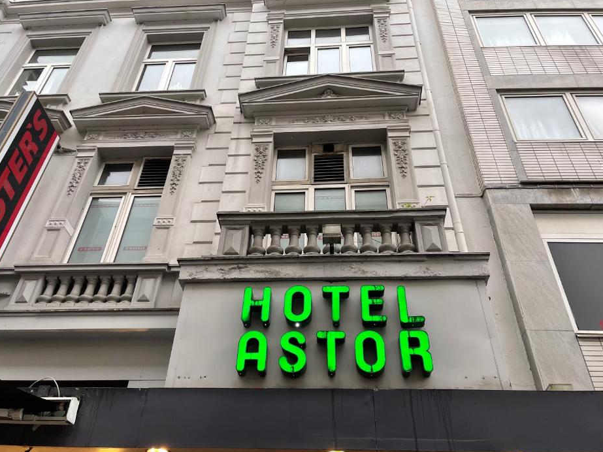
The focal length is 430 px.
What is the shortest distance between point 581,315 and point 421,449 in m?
4.09

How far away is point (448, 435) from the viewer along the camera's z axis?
15.0ft

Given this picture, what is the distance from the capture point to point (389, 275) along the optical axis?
6167mm

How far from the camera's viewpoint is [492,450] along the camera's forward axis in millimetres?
4478

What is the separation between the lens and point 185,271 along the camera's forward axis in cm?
642

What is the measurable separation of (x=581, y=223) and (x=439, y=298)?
391 centimetres

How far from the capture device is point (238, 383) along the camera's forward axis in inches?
217

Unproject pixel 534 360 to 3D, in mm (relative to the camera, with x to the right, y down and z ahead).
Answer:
(3367, 1949, 6293)

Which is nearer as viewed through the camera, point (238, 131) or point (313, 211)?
point (313, 211)

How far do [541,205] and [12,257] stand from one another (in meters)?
9.88

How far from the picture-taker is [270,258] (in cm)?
641

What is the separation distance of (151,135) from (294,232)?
4.88 m

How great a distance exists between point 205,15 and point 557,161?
32.6 feet

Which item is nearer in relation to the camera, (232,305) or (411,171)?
(232,305)

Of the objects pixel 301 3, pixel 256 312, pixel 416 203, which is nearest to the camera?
pixel 256 312

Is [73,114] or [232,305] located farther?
[73,114]

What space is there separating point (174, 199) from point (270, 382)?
4.48 metres

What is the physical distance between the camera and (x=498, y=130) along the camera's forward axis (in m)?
9.19

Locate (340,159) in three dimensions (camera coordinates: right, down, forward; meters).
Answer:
(0.83, -1.45, 9.41)

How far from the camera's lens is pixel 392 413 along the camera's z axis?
474cm

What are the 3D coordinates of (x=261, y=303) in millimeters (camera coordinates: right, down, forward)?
(-548, 1063, 5941)

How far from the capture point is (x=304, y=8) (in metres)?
12.2

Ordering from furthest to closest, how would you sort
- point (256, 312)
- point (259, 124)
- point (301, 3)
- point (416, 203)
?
point (301, 3) > point (259, 124) > point (416, 203) > point (256, 312)
